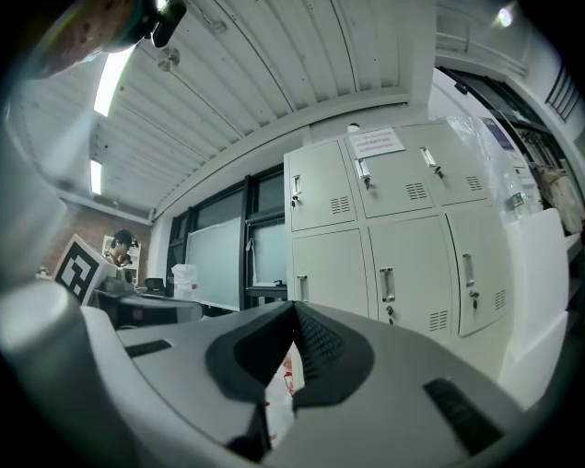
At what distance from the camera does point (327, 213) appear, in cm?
It's roughly 52.5 centimetres from the lens.
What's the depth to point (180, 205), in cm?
Somewhere near 252.3 centimetres.
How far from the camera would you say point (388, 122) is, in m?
Depth: 0.929 metres.
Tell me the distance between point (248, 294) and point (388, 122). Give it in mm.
They're about 2281 millimetres apart.
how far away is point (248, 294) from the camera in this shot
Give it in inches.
I'd estimate 58.2 inches.
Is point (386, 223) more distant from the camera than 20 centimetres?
Yes.
